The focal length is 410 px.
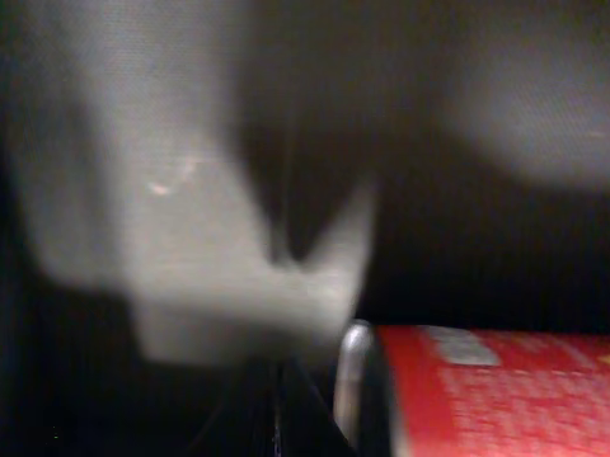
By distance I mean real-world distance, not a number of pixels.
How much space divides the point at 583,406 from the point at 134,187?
0.10m

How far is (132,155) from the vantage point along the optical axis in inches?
3.57

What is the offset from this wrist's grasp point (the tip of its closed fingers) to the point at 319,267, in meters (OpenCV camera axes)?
(0.013, -0.024, 0.013)

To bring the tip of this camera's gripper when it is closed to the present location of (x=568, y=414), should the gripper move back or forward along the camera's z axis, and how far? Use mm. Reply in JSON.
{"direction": "back", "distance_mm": 20}

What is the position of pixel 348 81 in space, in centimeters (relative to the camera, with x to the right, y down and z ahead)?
(0.9, -3.0, 8.6)

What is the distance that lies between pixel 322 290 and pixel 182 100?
0.193 feet

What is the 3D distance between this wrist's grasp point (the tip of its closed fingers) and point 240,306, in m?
0.02

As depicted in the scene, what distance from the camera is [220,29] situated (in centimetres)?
8.0

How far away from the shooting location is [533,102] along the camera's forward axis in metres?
0.09

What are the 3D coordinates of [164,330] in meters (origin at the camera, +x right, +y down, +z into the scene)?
(-0.040, 0.029, 0.115)

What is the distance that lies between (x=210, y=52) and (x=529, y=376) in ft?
0.29

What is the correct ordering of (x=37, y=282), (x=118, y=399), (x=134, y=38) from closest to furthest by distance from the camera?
(x=134, y=38) < (x=37, y=282) < (x=118, y=399)

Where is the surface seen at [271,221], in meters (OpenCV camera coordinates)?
(-0.008, -0.002, 0.100)

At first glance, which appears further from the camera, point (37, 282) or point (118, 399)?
point (118, 399)

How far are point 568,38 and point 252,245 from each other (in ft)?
0.26

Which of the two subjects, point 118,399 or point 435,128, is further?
point 118,399

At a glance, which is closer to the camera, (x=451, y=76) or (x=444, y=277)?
(x=451, y=76)

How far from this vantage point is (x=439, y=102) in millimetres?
89

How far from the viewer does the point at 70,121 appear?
0.282 feet

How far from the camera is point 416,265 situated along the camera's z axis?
0.11m

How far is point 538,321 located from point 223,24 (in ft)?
0.36

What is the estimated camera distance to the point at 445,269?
109 mm

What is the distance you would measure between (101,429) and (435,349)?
4.56 inches

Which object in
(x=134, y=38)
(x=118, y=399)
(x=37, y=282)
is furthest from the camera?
(x=118, y=399)

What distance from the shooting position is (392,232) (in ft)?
0.34

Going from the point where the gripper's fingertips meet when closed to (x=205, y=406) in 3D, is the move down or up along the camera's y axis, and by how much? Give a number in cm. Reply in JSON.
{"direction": "down", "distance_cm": 2.4}

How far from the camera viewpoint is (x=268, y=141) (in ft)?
0.30
